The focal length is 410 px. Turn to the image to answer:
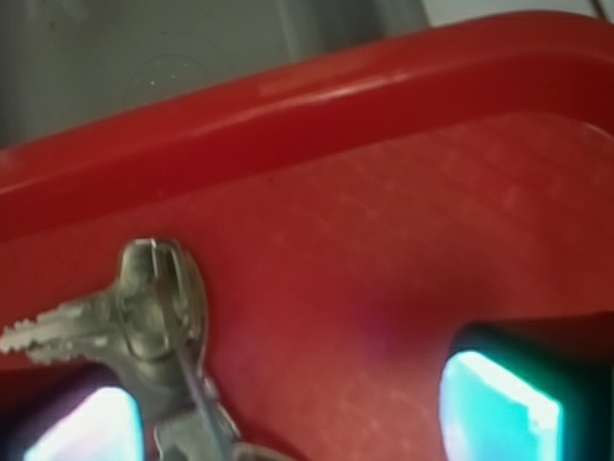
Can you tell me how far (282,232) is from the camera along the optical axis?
0.096m

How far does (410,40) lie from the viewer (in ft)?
0.286

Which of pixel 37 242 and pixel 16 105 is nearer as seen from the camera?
pixel 37 242

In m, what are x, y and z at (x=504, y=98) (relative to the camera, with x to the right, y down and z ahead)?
(0.045, -0.030, 0.094)

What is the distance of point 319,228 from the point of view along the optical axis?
0.314 ft

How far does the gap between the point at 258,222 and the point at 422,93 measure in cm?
4.7

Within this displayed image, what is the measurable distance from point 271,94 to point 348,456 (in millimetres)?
81

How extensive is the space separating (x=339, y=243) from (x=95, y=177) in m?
0.057

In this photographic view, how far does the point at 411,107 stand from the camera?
92 mm

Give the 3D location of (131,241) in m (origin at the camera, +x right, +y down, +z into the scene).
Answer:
(-0.042, 0.002, 0.095)

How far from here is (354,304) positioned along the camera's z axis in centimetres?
9.3

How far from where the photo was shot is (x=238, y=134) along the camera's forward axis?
0.089 m

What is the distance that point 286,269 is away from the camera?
9.5cm

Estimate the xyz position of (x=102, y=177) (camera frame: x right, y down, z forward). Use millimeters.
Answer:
(-46, -12, 90)

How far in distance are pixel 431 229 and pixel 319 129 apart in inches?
1.34

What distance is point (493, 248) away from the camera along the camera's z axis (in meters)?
0.094

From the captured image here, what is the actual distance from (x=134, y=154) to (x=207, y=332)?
0.140 feet

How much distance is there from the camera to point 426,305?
9.2 centimetres

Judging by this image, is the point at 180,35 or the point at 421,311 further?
the point at 180,35

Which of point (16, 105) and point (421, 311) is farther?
point (16, 105)

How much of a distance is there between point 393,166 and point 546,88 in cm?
3.8
